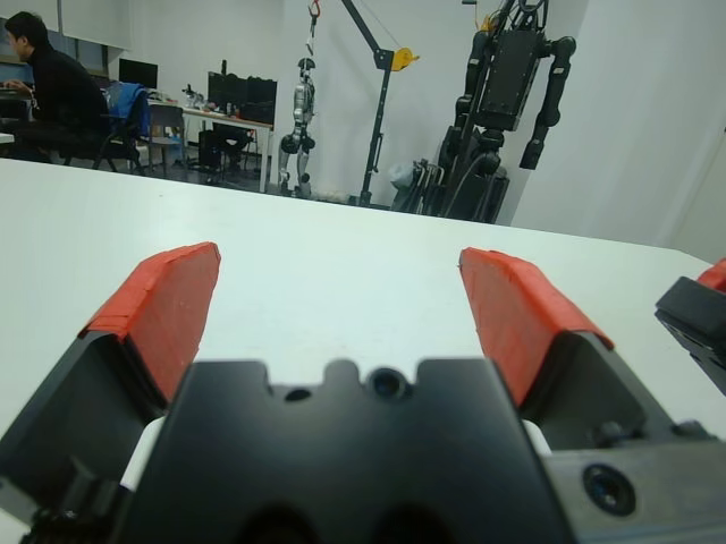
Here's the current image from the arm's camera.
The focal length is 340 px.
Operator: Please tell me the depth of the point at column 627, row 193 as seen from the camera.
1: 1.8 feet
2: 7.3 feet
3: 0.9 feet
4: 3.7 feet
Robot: 2
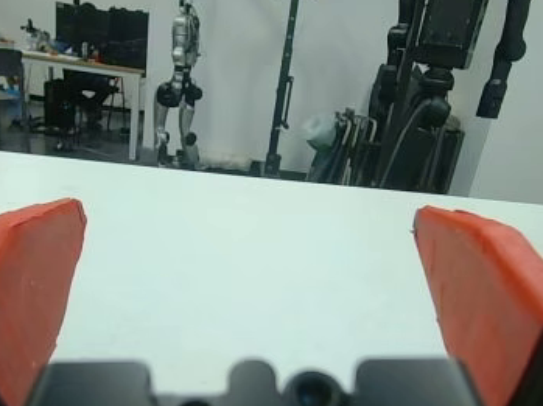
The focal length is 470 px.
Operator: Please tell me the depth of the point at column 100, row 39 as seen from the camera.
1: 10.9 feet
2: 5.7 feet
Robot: 1
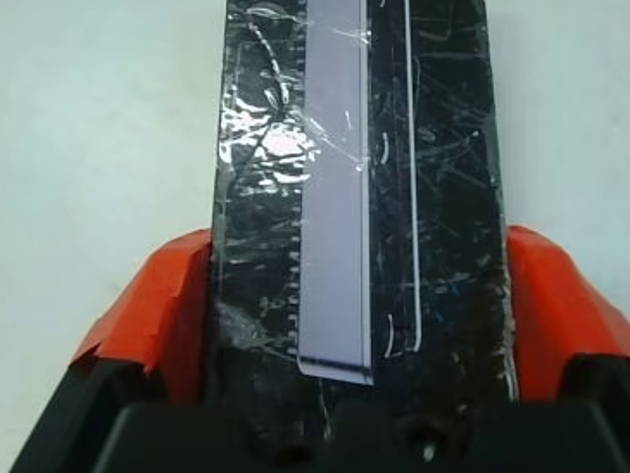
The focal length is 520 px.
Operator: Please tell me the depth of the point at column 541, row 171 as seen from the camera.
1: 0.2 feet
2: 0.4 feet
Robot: 2
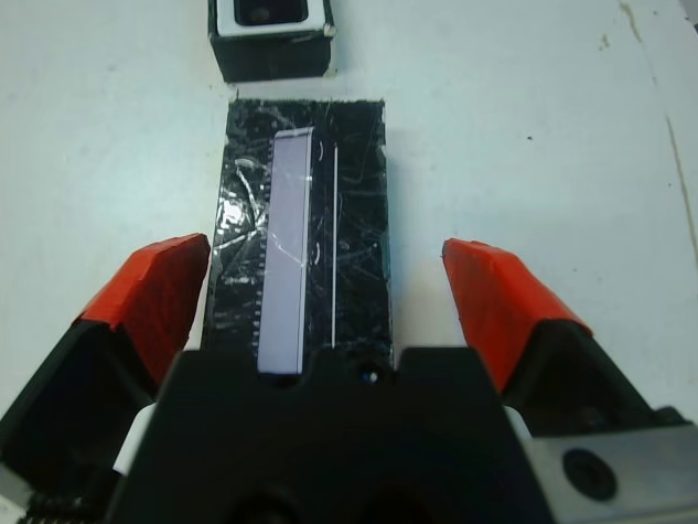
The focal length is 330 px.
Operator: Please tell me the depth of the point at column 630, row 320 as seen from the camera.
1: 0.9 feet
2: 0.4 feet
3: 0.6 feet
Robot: 2
